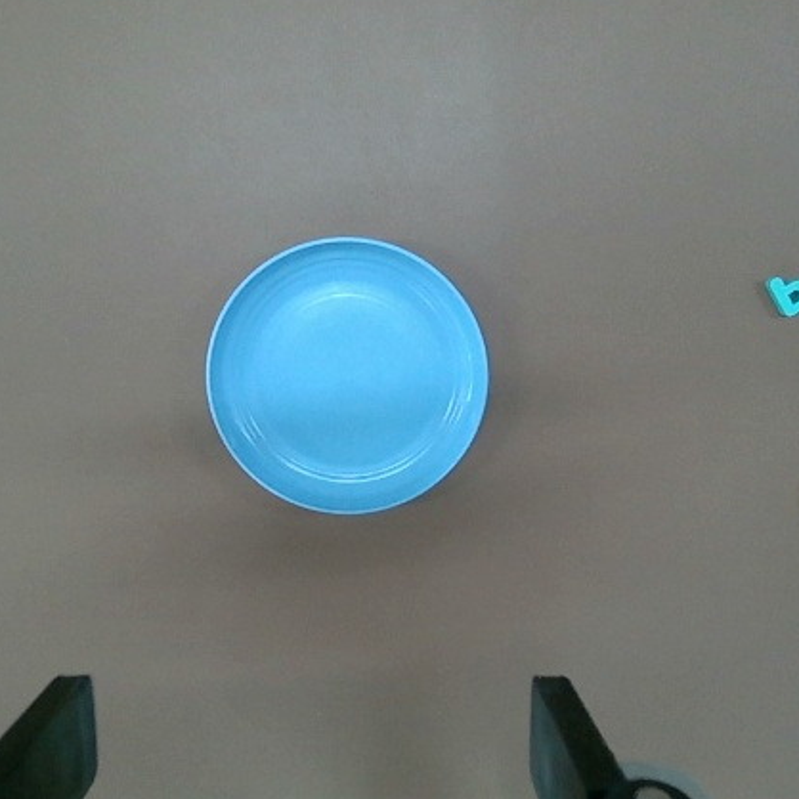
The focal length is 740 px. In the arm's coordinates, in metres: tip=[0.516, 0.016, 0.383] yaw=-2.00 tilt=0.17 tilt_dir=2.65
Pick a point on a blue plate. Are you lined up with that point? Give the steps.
Blue plate: at (348, 354)
Going straight down, the gripper lands at: (351, 363)
Gap right in the image ≈ -0.001 m
Gap up in the image ≈ 0.006 m
Image right, in the arm's axes = (cos(yaw), sin(yaw)) = (cos(-2.00), sin(-2.00)) = (-0.416, -0.909)
Image up, in the arm's axes = (-sin(yaw), cos(yaw)) = (0.909, -0.416)
Move = gap right × image right + gap up × image up = -0.001 × (-0.416, -0.909) + 0.006 × (0.909, -0.416) = (0.006, -0.002) m
Target = tip + move = (0.516, 0.016) + (0.006, -0.002) = (0.522, 0.014) m
Distance to move = √(0.006² + (-0.002)²) = 0.006 m
Lined up (within 0.02 m)? 0.006 < 0.02, so yes
